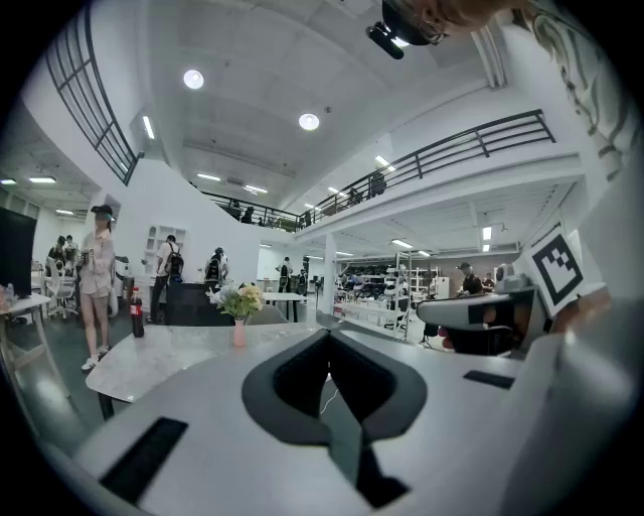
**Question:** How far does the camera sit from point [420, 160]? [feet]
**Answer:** Approximately 7.8 feet

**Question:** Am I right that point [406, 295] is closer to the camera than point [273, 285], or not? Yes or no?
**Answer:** Yes

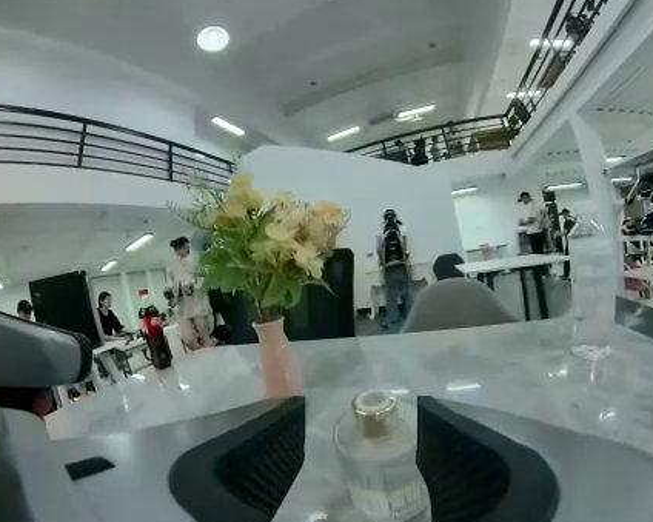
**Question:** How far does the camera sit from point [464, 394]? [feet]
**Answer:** Approximately 0.7 feet

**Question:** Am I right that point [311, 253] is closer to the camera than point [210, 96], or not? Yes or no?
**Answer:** Yes

